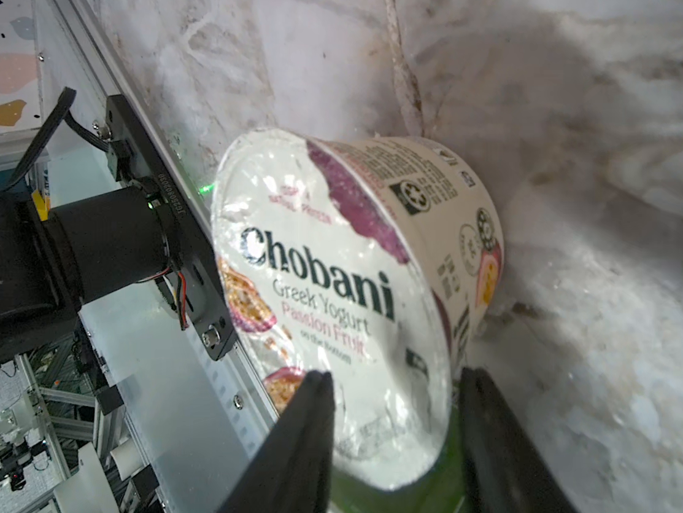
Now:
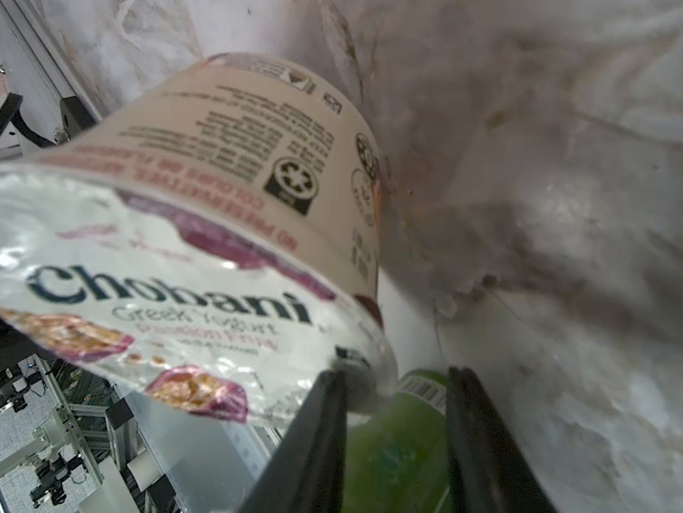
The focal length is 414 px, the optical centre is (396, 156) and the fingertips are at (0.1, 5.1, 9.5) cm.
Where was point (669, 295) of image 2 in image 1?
[669, 334]
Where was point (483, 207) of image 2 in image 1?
[520, 247]
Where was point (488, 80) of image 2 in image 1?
[536, 148]
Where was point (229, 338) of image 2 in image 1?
[335, 336]
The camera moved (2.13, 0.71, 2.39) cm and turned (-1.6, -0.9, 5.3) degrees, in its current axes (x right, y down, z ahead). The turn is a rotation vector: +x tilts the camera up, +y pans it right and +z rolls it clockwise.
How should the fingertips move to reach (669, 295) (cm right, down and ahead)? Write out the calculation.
Match in image 1: (669, 334)
Lens distortion: small
With the camera's turn undone = (669, 334) rotated by (1.6, 0.9, -5.3) degrees = (690, 296)
Parallax in x = 690 - 669 = 21 px
Pixels from centre = 690 - 396 = 294 px
Depth = (focal length × move right - pixels from centre × move ahead) / parallax = (414 × 2.13 - 294 × 2.39) / 21 = (881.82 - 702.66) / 21 = 179.16 / 21 = 8.5 cm
Right of the camera ≈ 5.6 cm
Down from the camera ≈ 2.7 cm
From the fingertips = (right, down, depth) - fingertips = (5.6, 2.7, 8.5) - (0.1, 5.1, 9.5) = (5.5, -2.4, -1.0) cm
Between the fingers? no
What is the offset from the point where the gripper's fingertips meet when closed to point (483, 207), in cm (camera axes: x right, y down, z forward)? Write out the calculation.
Match in image 1: (520, 247)
Lens distortion: small
With the camera's turn undone = (520, 247) rotated by (1.6, 0.9, -5.3) degrees = (534, 223)
Parallax in x = 534 - 483 = 51 px
Pixels from centre = 534 - 396 = 138 px
Depth = (focal length × move right - pixels from centre × move ahead) / parallax = (414 × 2.13 - 138 × 2.39) / 51 = (881.82 - 329.82) / 51 = 552 / 51 = 10.8 cm
Right of the camera = (x - centre x) × depth / focal length = (483 - 396) × 10.8 / 414 = 2.3 cm
Down from the camera = (y - centre y) × depth / focal length = (207 - 156) × 10.8 / 414 = 1.3 cm
From the fingertips = (right, down, depth) - fingertips = (2.3, 1.3, 10.8) - (0.1, 5.1, 9.5) = (2.2, -3.8, 1.3) cm
Between the fingers? no
